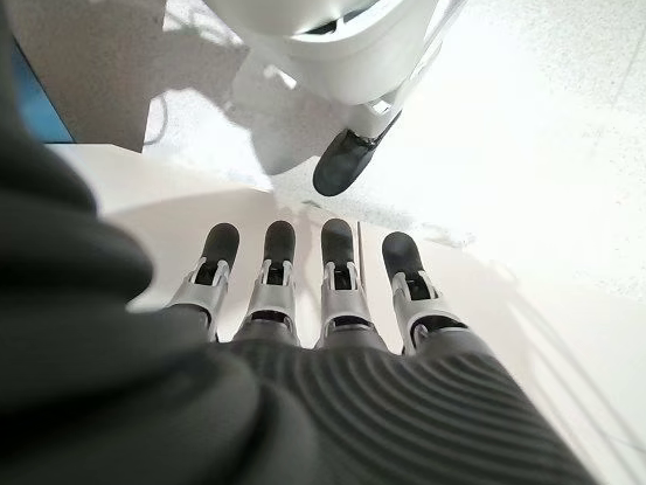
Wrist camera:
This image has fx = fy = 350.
### Please compute the straight-line distance between pixel [235, 122] and pixel [504, 95].
[A] 40.9 cm
[B] 70.2 cm
[C] 120.3 cm
[D] 23.9 cm
[A]

### What distance is pixel [615, 103] from the camera at?
[A] 54.6 cm
[B] 35.7 cm
[A]

### Is pixel [637, 299] less than 31 cm from the camera?
[A] No
[B] Yes
[A]

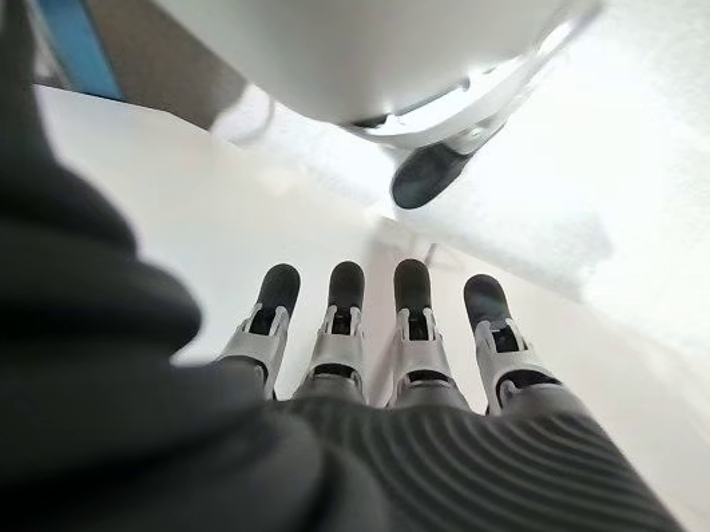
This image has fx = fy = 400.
### Please compute the straight-line distance between pixel [349, 154] and pixel [195, 87].
[A] 17.0 cm
[B] 26.3 cm
[B]

### What distance is pixel [211, 104] from the camera at?
[A] 116.7 cm
[B] 61.9 cm
[B]

### Is pixel [171, 88] less than 80 cm from the camera?
[A] Yes
[B] No
[A]

